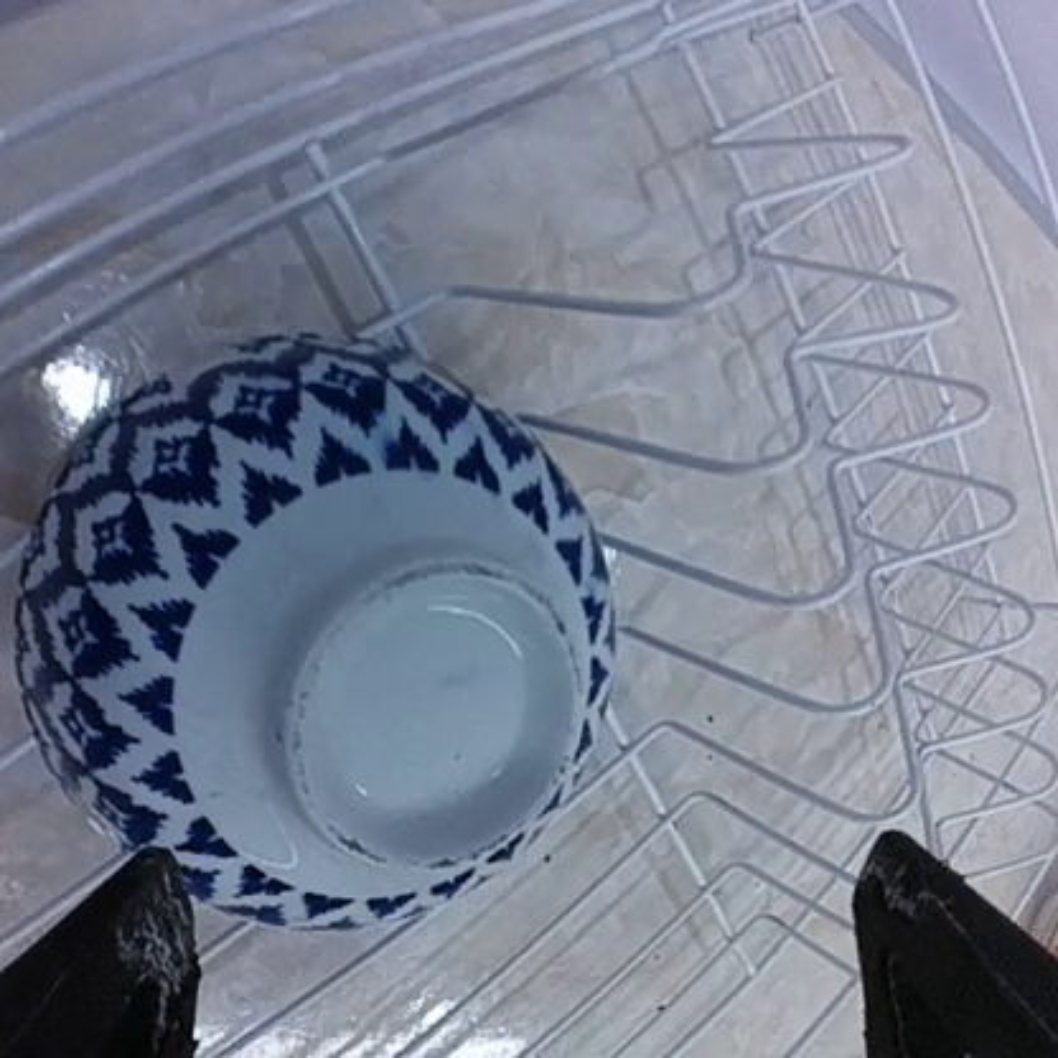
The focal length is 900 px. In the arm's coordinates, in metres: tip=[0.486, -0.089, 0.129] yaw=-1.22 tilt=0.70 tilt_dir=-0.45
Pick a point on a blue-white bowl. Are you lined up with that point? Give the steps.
Blue-white bowl: pixel (319, 619)
Where the gripper would land if it went straight down: (402, 806)
Offset right in the image ≈ -0.010 m
Offset up in the image ≈ 0.029 m
Image right, in the arm's axes = (cos(yaw), sin(yaw)) = (cos(-1.22), sin(-1.22)) = (0.344, -0.939)
Image up, in the arm's axes = (-sin(yaw), cos(yaw)) = (0.939, 0.344)
Move = offset right × image right + offset up × image up = -0.010 × (0.344, -0.939) + 0.029 × (0.939, 0.344) = (0.024, 0.019) m
Target = tip + move = (0.486, -0.089) + (0.024, 0.019) = (0.510, -0.070) m
Distance to move = √(0.024² + 0.019²) = 0.031 m
Lined up (within 0.02 m)? 0.031 ≥ 0.02, so no
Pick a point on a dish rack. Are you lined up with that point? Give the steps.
Dish rack: pixel (573, 161)
Where the gripper would land if it went straight down: (402, 806)
Offset right in the image ≈ 0.088 m
Offset up in the image ≈ 0.130 m
Image right, in the arm's axes = (cos(yaw), sin(yaw)) = (cos(-1.22), sin(-1.22)) = (0.344, -0.939)
Image up, in the arm's axes = (-sin(yaw), cos(yaw)) = (0.939, 0.344)
Move = offset right × image right + offset up × image up = 0.088 × (0.344, -0.939) + 0.130 × (0.939, 0.344) = (0.152, -0.038) m
Target = tip + move = (0.486, -0.089) + (0.152, -0.038) = (0.638, -0.127) m
Distance to move = √(0.152² + (-0.038)²) = 0.157 m
Lined up (within 0.02 m)? 0.157 ≥ 0.02, so no
